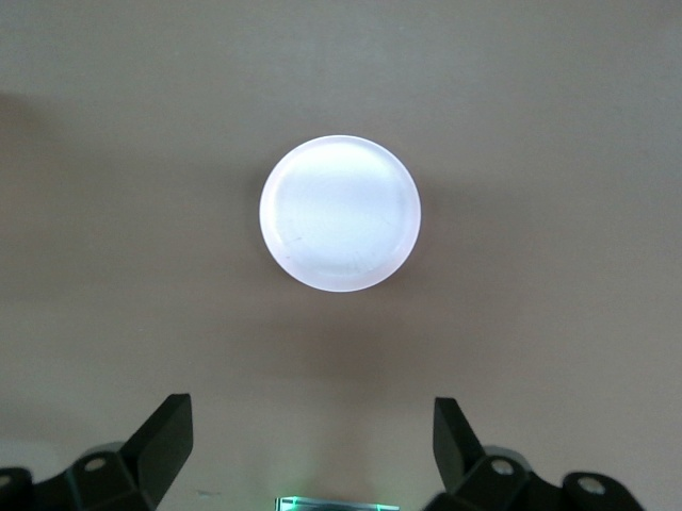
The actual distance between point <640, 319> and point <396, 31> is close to 46.1 centimetres.
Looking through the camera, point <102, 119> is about 46.3 centimetres away.
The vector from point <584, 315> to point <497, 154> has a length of 24.0 centimetres.
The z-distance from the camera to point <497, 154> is 46.2 centimetres.
